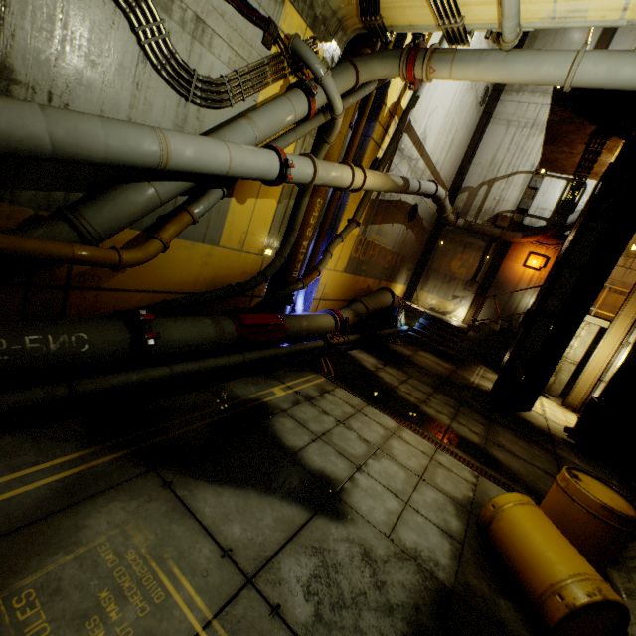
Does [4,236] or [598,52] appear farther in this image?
[598,52]

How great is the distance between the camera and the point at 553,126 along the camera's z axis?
373 inches

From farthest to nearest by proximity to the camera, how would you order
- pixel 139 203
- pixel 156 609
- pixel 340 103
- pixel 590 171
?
1. pixel 590 171
2. pixel 340 103
3. pixel 139 203
4. pixel 156 609

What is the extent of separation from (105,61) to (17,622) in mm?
5592

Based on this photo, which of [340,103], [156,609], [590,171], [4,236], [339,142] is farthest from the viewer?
[590,171]

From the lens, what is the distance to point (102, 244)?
485 centimetres

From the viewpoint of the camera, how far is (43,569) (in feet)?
7.52

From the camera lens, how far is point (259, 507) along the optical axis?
3406 millimetres

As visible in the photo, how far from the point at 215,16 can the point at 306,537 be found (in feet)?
23.3

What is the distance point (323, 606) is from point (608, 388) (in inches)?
414

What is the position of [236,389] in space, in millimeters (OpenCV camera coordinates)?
(-1403, 1216, 5441)

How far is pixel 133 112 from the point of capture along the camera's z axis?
176 inches

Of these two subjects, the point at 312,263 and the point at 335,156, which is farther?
the point at 312,263

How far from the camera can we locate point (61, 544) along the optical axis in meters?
2.47

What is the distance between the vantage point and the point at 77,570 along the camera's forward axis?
2.35 meters

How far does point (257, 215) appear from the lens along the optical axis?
7.07m

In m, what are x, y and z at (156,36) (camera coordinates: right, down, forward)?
(-2.15, -3.75, 4.24)

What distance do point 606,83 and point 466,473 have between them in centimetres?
671

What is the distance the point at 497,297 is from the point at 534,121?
842 centimetres

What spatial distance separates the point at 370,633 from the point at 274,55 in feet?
26.4

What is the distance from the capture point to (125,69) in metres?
4.20

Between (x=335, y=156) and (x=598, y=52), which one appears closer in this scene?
(x=598, y=52)

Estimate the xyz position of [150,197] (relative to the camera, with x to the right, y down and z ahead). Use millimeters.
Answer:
(-2318, -1672, 4402)
